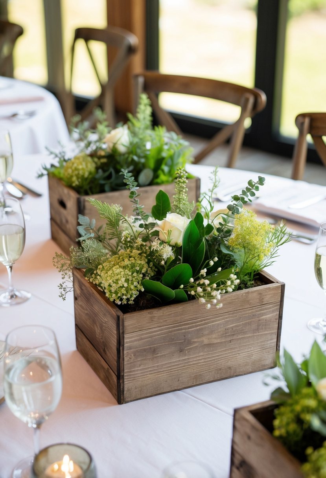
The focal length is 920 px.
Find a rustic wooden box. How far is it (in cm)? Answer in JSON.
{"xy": [176, 340], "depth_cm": 126.2}
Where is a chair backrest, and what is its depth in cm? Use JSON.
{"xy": [208, 91], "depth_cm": 240.3}
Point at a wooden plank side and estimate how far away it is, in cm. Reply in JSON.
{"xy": [199, 310], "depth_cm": 125.9}
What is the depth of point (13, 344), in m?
1.13
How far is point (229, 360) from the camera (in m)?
1.30
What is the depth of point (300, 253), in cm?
164.0
